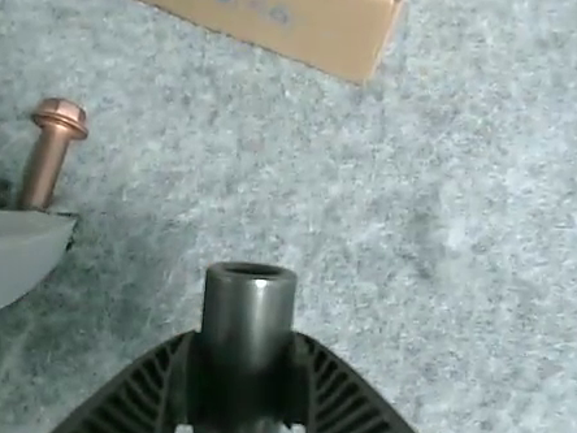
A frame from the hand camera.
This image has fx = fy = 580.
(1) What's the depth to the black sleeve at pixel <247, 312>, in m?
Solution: 0.112 metres
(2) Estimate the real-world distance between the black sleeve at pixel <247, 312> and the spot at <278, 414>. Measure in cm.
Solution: 2.3 centimetres
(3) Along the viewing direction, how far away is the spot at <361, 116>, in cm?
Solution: 23.4 centimetres
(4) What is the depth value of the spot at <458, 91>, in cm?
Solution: 24.0 centimetres
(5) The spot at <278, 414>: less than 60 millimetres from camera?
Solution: no
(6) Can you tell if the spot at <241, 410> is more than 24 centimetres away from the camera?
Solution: no
